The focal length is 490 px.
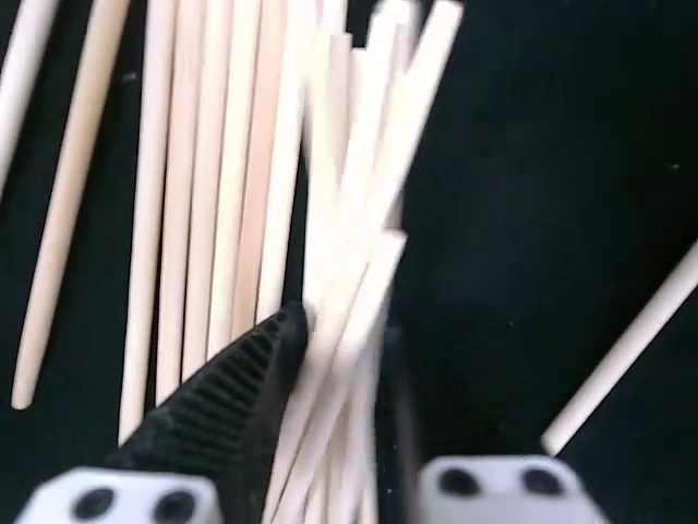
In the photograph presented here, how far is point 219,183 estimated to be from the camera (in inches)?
4.80

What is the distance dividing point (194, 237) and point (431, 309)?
0.205ft

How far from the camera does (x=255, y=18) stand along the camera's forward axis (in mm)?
108

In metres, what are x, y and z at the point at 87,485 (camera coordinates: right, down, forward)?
(-0.038, 0.034, 0.074)

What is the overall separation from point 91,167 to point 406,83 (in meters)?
0.076

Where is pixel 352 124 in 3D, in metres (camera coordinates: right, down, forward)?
(0.002, -0.030, 0.114)

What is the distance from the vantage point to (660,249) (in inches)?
4.64

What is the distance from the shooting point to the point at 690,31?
101 mm

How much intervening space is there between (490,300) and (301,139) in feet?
0.200

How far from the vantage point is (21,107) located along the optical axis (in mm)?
113

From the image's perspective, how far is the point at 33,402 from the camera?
0.141 m

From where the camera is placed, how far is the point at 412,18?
0.103 m

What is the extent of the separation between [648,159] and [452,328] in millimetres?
59

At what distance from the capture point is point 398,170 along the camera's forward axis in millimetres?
113

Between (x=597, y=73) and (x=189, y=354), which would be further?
(x=189, y=354)

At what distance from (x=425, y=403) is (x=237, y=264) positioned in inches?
2.36

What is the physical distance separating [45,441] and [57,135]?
0.090 metres

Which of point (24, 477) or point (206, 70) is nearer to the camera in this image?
point (206, 70)

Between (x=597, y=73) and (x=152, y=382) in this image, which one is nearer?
(x=597, y=73)

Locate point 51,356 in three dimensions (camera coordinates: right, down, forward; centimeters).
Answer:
(-7.9, 2.8, 13.6)

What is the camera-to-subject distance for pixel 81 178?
118 mm
